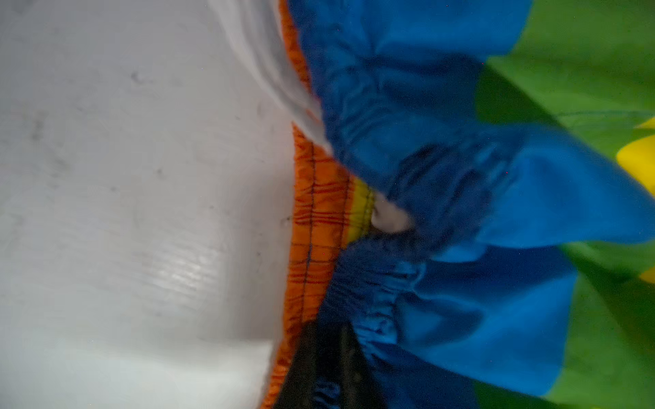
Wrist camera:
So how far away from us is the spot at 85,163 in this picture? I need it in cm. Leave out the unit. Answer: 6.9
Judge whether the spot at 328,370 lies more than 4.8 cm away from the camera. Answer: Yes.
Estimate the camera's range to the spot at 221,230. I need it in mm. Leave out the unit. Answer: 82
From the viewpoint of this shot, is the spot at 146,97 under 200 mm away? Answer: Yes.
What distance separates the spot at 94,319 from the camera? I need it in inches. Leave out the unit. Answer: 3.1
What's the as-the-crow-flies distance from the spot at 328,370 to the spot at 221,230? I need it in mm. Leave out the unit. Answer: 62
